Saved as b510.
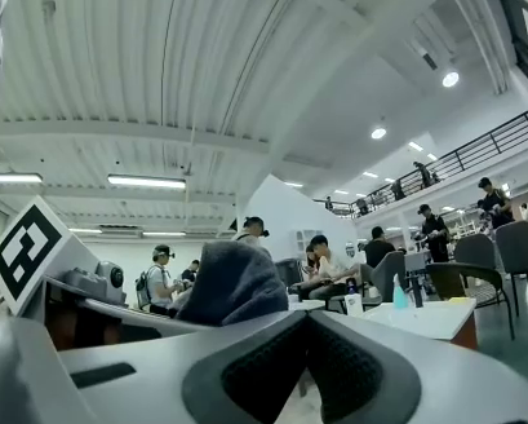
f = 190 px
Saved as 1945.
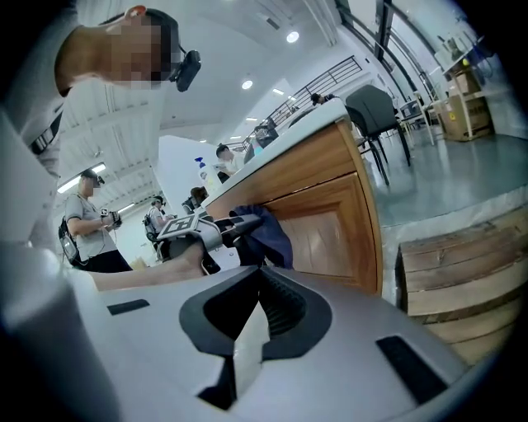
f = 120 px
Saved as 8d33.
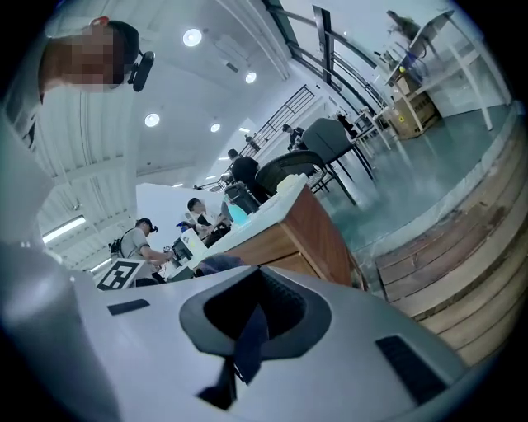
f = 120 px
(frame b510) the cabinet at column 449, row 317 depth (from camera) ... 0.52 metres
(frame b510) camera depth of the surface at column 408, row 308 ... 0.83 metres
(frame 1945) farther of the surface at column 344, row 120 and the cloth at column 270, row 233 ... The cloth at column 270, row 233
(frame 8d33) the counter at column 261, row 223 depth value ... 0.24 metres
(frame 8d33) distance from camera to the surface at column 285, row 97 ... 4.59 metres
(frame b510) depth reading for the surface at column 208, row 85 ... 1.85 metres
